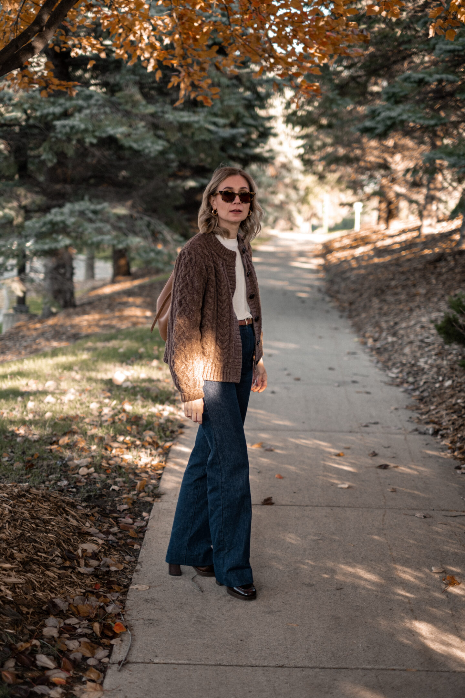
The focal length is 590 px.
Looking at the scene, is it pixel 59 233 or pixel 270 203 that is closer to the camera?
pixel 59 233

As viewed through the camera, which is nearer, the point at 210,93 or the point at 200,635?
the point at 200,635

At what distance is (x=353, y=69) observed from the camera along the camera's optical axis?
10141 mm

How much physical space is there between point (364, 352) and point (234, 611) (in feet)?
21.4

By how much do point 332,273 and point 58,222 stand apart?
982 centimetres

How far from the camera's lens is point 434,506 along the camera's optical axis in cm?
419

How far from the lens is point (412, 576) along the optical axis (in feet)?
11.0

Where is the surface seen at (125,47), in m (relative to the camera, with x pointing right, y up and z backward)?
(-0.92, 2.59, -5.07)

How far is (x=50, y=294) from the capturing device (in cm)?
1296

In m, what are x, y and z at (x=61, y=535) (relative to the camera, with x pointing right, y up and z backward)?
(-1.02, -1.11, -3.50)

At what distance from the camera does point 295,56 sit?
189 inches

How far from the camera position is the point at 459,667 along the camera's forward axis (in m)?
2.64

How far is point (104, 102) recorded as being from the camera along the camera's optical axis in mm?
10438

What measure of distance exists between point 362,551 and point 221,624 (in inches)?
43.5

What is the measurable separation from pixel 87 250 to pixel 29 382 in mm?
5306

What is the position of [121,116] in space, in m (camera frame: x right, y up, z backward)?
(-2.00, 4.19, -10.64)

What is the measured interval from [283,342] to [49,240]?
15.4ft

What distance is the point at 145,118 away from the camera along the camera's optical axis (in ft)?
36.5

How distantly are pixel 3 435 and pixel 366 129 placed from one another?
270 inches

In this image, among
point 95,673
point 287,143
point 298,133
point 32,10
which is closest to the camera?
point 95,673

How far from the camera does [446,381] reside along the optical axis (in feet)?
22.0

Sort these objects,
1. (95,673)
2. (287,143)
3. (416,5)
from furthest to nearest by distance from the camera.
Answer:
1. (287,143)
2. (416,5)
3. (95,673)

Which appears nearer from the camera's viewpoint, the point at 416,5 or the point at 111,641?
the point at 111,641
